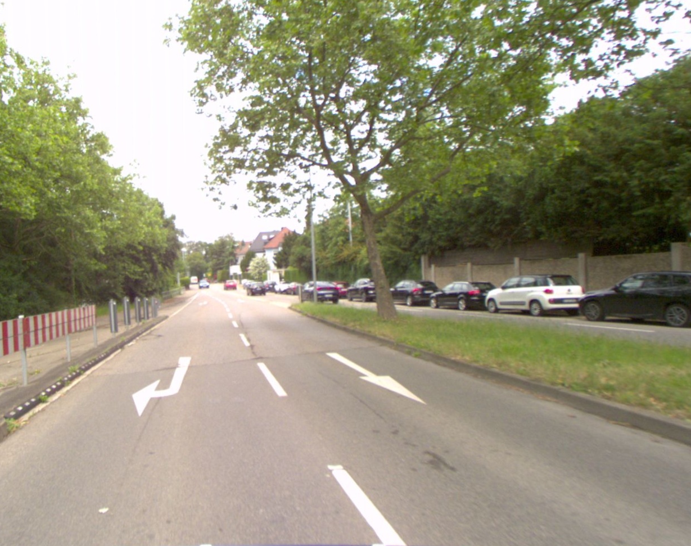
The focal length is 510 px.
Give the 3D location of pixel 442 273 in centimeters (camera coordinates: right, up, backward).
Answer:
(560, -10, -3586)

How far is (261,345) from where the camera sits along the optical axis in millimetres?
13548

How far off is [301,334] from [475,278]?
1816cm

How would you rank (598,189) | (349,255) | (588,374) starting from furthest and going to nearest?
1. (349,255)
2. (598,189)
3. (588,374)

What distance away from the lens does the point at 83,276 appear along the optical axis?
33.7 meters

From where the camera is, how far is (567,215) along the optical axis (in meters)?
27.6

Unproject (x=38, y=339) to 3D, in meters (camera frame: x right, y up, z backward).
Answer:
(-5.35, -1.17, -7.89)

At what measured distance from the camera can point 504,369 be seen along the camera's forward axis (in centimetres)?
906

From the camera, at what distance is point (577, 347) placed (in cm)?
1114

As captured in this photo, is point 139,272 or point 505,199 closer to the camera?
point 505,199

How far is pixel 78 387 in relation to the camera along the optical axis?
7.95 meters

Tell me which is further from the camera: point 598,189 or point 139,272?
point 139,272

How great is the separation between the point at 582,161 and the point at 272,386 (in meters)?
21.6

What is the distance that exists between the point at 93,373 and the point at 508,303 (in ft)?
60.6

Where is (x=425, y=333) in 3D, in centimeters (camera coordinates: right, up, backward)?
(182, -157, -1424)

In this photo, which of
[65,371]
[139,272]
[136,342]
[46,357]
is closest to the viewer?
[65,371]

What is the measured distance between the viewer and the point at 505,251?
3102 cm

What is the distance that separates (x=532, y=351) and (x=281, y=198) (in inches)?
549

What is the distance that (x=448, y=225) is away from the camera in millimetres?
34031

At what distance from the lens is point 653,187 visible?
22103 mm

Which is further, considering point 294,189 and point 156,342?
point 294,189

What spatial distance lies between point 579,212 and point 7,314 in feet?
81.4

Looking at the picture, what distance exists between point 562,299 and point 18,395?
19.7 m
